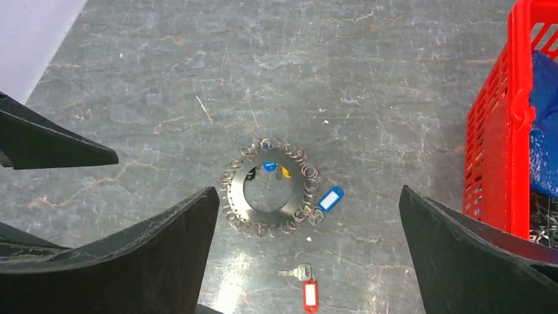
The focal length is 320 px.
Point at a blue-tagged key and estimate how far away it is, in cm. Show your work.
Pixel: (329, 198)
Edge pixels: (320, 209), (341, 188)
Size in pixels = √((341 - 320)² + (209 - 188)²) = 30 px
Actual size ≈ 4.9 cm
Depth = focal length × actual size / size in pixels = 320 × 4.9 / 30 = 52.3 cm
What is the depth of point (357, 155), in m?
0.545
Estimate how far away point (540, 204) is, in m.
0.346
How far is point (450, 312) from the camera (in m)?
0.098
